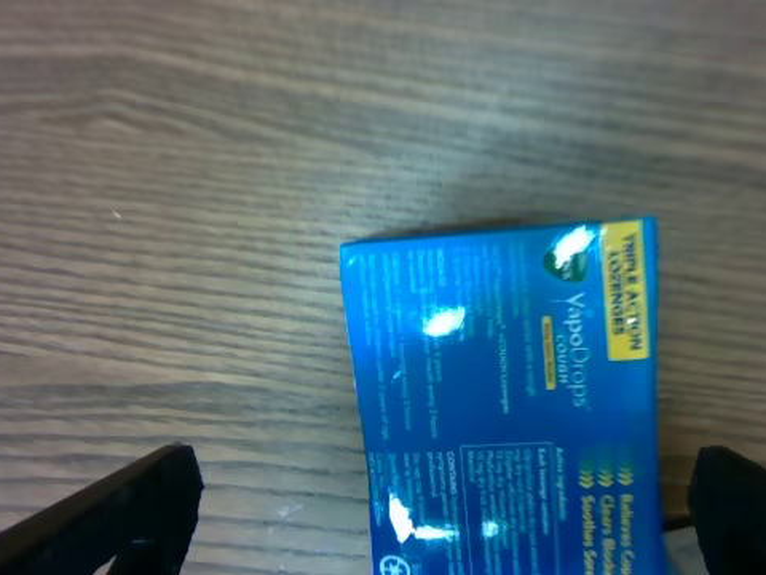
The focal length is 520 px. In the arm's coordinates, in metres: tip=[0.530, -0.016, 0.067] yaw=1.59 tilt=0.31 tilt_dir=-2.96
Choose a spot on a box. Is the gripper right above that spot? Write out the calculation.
Box: at (500, 318)
Where the gripper would land: (446, 400)
Error right in the picture ≈ 0.013 m
Error up in the picture ≈ 0.022 m
Picture right, in the arm's axes = (cos(yaw), sin(yaw)) = (cos(1.59), sin(1.59)) = (-0.019, 1.000)
Picture up, in the arm's axes = (-sin(yaw), cos(yaw)) = (-1.000, -0.019)
Move = error right · picture right + error up · picture up = 0.013 · (-0.019, 1.000) + 0.022 · (-1.000, -0.019) = (-0.022, 0.013) m
Target = tip + move = (0.530, -0.016) + (-0.022, 0.013) = (0.508, -0.003) m
Distance to move = √((-0.022)² + 0.013²) = 0.026 m
Lined up (within 0.02 m)? 0.026 ≥ 0.02, so no
